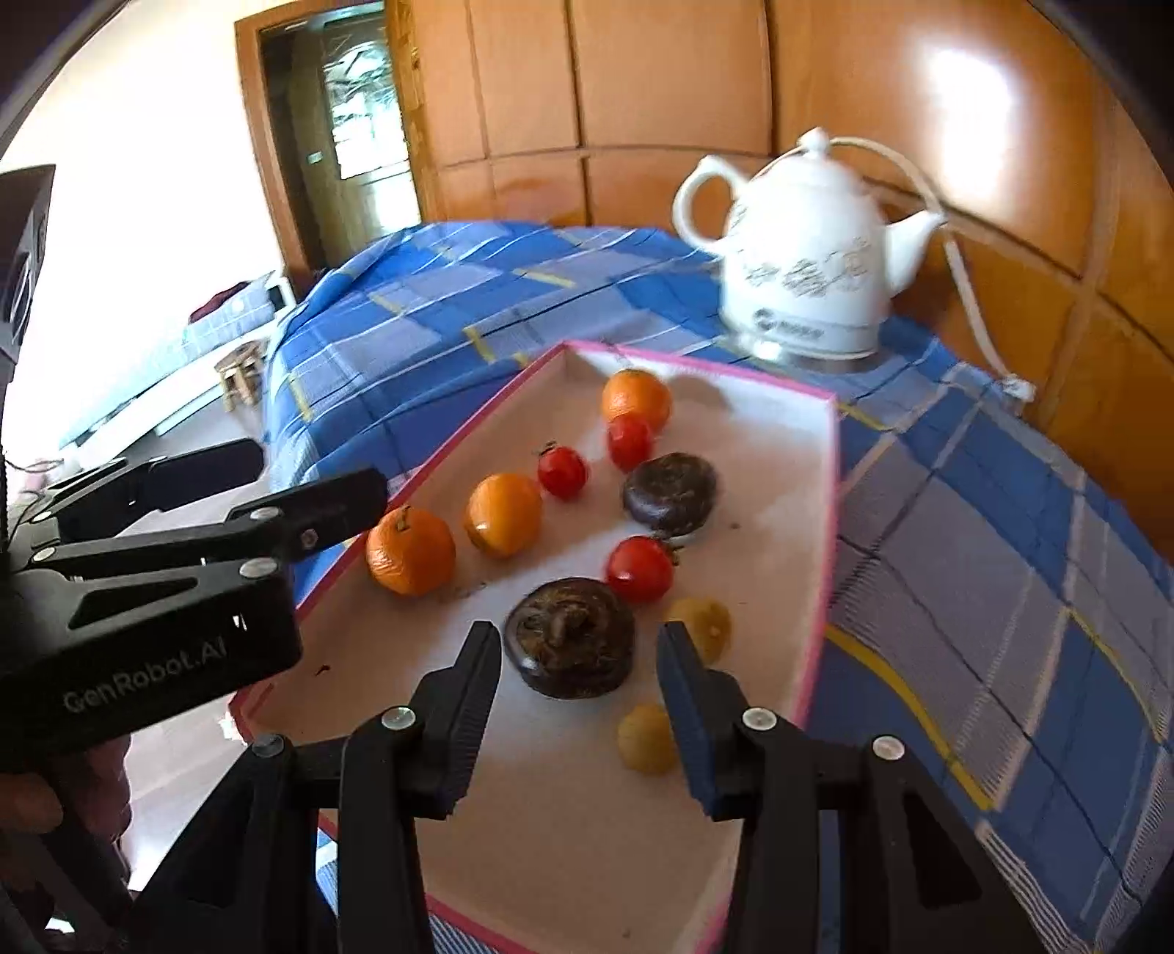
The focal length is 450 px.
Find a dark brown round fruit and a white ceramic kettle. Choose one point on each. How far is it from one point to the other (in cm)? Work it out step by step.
Dark brown round fruit: at (569, 637), depth ≈ 14.8 cm
White ceramic kettle: at (813, 263), depth ≈ 25.4 cm
Offset across the image ≈ 27.8 cm
Depth offset = 25.4 - 14.8 = 10.6 cm
Total distance = √(offset across the image² + depth offset²) = √(27.8² + 10.6²) = 29.8 cm
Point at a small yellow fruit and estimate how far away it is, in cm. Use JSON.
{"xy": [646, 733], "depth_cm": 12.8}
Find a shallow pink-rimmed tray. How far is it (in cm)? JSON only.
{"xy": [564, 853], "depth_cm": 11.7}
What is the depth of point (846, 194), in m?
0.226
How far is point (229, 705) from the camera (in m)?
0.125
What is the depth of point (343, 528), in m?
0.109
